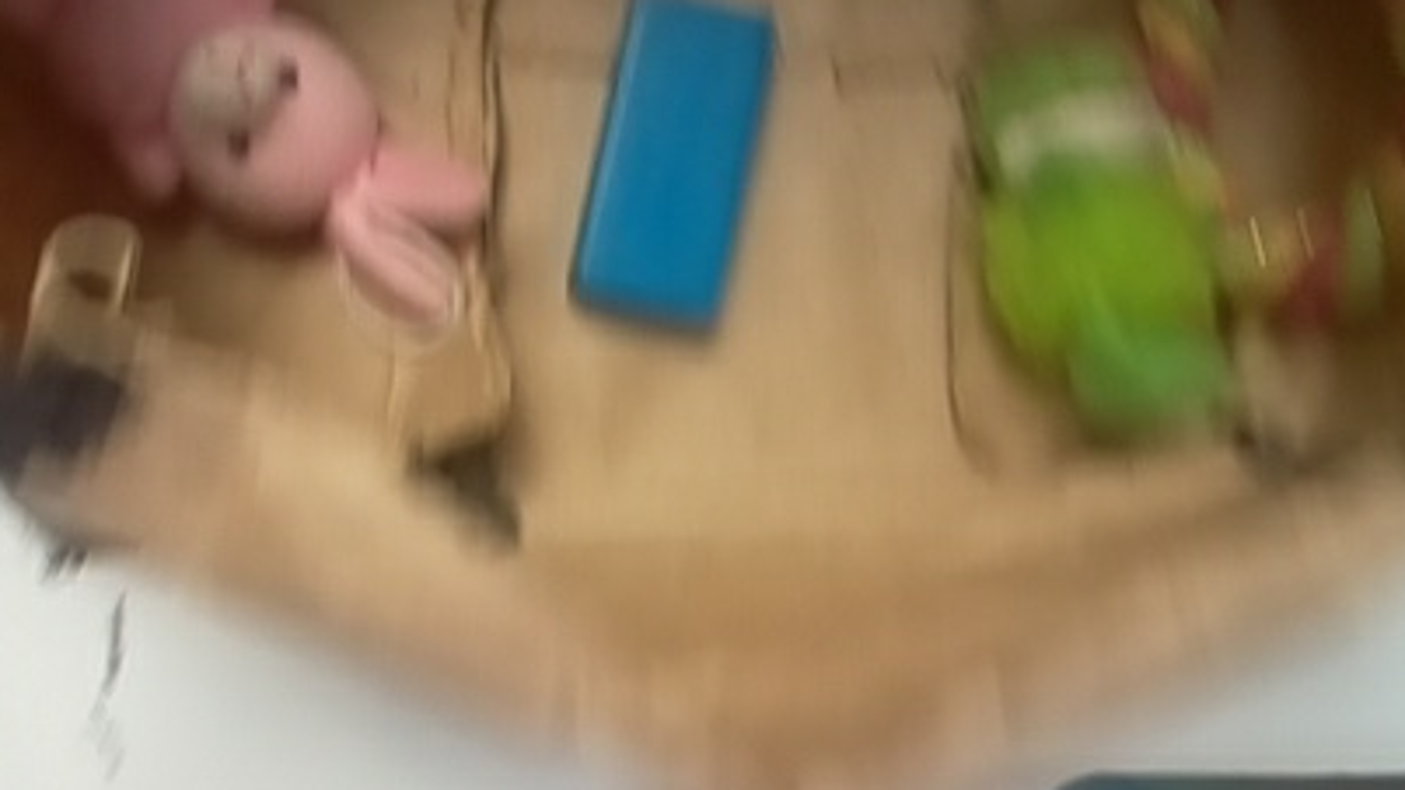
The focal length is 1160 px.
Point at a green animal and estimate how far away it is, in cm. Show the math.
Location: (1099, 274)
Opposite edges: (1068, 45), (1123, 439)
Span in pixels = √((1123 − 1068)² + (439 − 45)²) = 398 px
Actual span ≈ 7.7 cm
Depth = focal length × actual span / span in pixels = 1160 × 7.7 / 398 = 22.4 cm
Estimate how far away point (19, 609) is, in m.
0.255
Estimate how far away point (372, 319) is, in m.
0.247
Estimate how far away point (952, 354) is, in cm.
25.1
